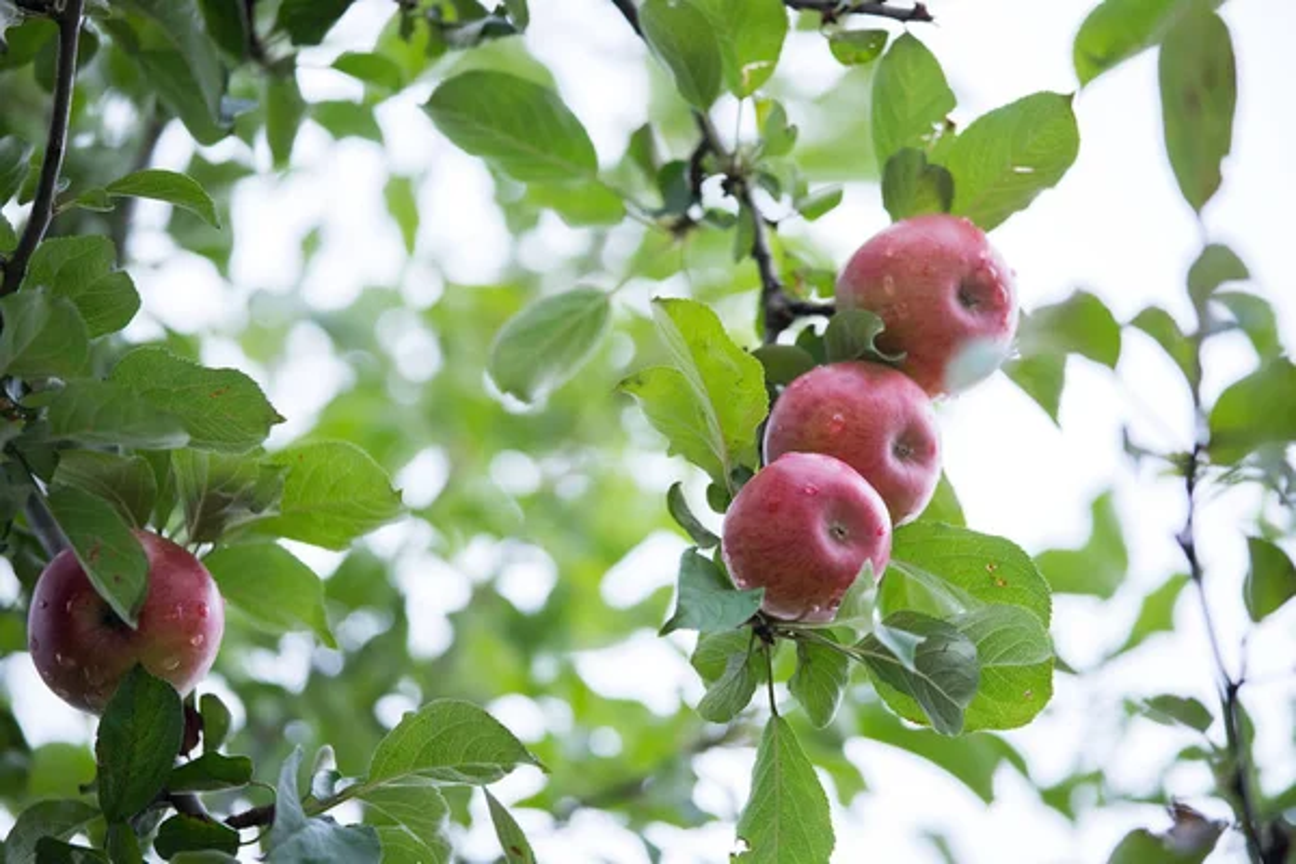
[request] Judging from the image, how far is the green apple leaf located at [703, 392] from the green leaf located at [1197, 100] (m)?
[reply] 0.20
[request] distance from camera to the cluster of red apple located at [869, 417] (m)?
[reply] 0.77
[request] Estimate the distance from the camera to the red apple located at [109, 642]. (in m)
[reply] 0.75
